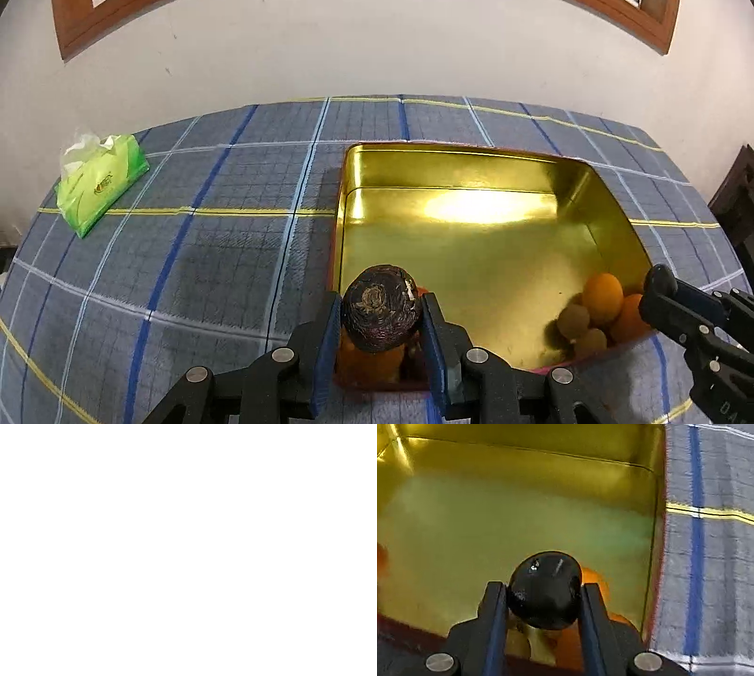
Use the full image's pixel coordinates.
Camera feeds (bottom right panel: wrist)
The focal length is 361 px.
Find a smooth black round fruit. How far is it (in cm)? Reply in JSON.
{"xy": [544, 590], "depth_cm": 11.1}
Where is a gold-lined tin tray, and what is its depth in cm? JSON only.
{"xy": [520, 427], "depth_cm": 27.1}
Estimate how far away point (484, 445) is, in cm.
29.3
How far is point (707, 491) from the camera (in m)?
0.249
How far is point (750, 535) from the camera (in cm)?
21.8
